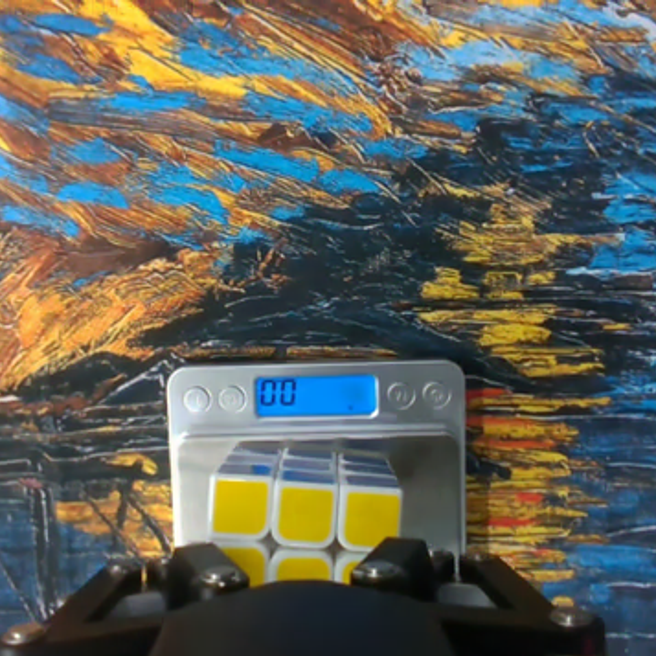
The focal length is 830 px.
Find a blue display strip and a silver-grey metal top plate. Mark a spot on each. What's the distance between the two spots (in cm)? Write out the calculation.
Blue display strip: pixel (315, 394), depth: about 29.3 cm
Silver-grey metal top plate: pixel (203, 427), depth: about 29.4 cm
Gap in the image plane: about 4.2 cm
Depth gap = 29.4 - 29.3 = 0.1 cm
Distance = sqrt(gap in the image plane^2 + depth gap^2) = sqrt(4.2^2 + 0.1^2) = 4.2 cm
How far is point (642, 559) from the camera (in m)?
0.309
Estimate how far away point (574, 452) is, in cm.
30.4
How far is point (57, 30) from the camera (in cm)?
28.5
